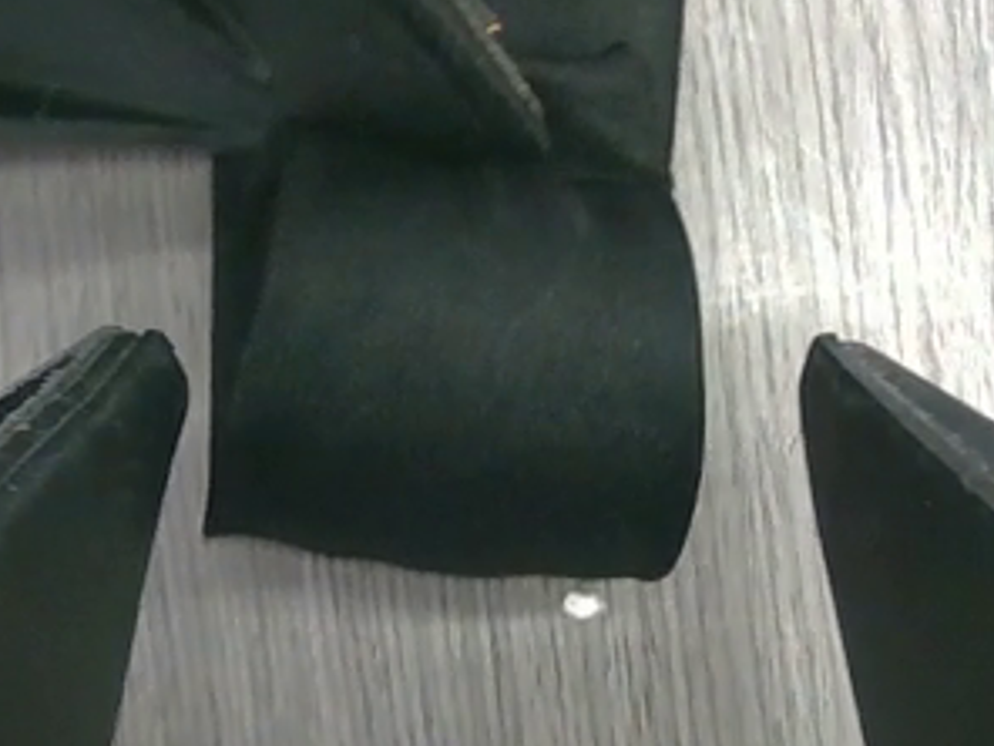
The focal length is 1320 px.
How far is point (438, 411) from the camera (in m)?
0.155
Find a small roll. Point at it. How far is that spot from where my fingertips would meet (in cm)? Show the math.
Where the fingertips would meet: at (487, 371), depth: about 14.9 cm
Small roll: at (458, 344), depth: about 15.6 cm
Forward = object depth - fingertip depth = 15.6 - 14.9 = 0.7 cm
Right of the fingertips: about -0.4 cm
Down from the fingertips: about -0.2 cm
Distance = sqrt(forward^2 + right^2 + down^2) = sqrt(0.7^2 + (-0.4)^2 + (-0.2)^2) = 0.8 cm
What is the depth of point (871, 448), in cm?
12.4
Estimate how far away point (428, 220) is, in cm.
16.1
